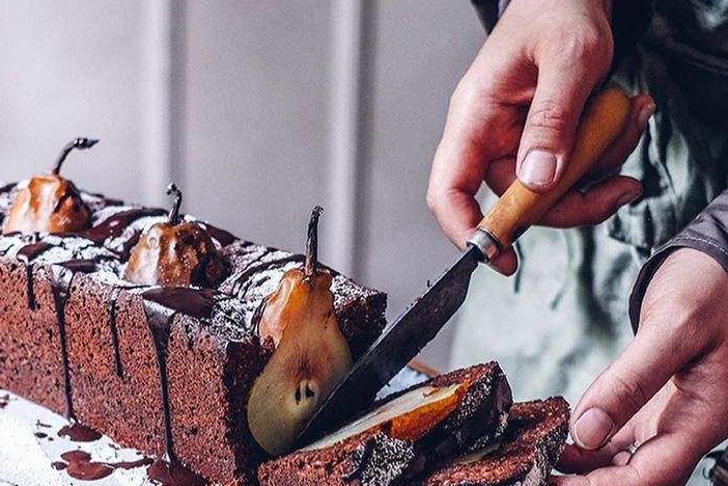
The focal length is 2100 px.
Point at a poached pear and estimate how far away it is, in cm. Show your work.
Pixel: (297, 351)
Edges: (277, 455), (322, 211)
Size in the image = √((322 − 277)² + (455 − 211)²) = 248 px
Actual size ≈ 11.3 cm
Depth = focal length × actual size ÷ size in the image = 2100 × 11.3 ÷ 248 = 95.7 cm
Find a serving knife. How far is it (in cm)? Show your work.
Pixel: (465, 265)
Edges: (303, 443), (627, 97)
Size in the image = √((627 − 303)² + (443 − 97)²) = 474 px
Actual size ≈ 21.8 cm
Depth = focal length × actual size ÷ size in the image = 2100 × 21.8 ÷ 474 = 96.6 cm
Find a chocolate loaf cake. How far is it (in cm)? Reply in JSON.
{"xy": [111, 314], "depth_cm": 101.0}
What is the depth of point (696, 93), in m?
1.08
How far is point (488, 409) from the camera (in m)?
0.92
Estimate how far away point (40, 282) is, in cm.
103.9
